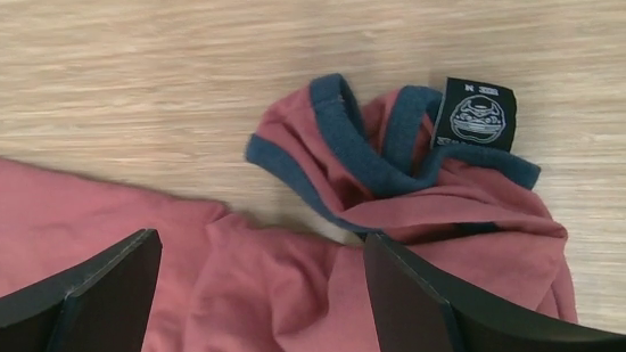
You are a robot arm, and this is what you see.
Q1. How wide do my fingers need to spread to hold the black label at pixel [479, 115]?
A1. 3.7 cm.

